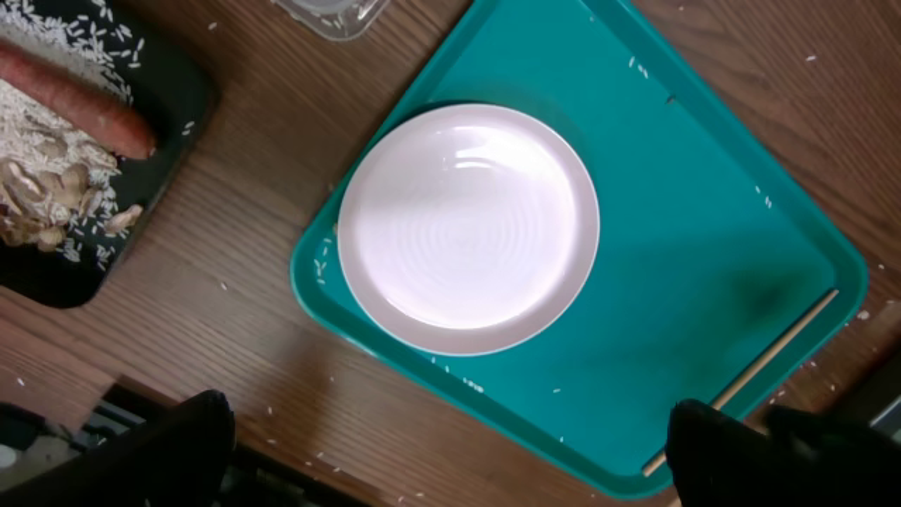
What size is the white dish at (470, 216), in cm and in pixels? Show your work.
Physical size ≈ 19.1 cm
Edge pixels: (338, 229), (599, 229)
Size in the image = 599 - 338 = 261 px
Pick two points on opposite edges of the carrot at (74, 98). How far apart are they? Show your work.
Physical size ≈ 2.3 cm
Edge pixels: (62, 117), (85, 83)
Size in the image = √((85 - 62)² + (117 - 83)²) = 41 px
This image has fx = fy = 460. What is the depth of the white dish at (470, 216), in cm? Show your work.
Distance = focal length × physical size / size in the image = 460 × 19.1 / 261 = 33.7 cm
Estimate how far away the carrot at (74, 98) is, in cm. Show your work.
Distance = focal length × physical size / size in the image = 460 × 2.3 / 41 = 25.8 cm
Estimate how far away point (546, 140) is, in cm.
31.9
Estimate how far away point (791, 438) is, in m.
0.31
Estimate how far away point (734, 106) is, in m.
0.34
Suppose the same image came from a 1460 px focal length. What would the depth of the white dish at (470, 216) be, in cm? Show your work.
Distance = focal length × physical size / size in the image = 1460 × 19.1 / 261 = 106.8 cm
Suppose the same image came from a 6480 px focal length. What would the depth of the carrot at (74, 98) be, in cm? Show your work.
Distance = focal length × physical size / size in the image = 6480 × 2.3 / 41 = 363.5 cm
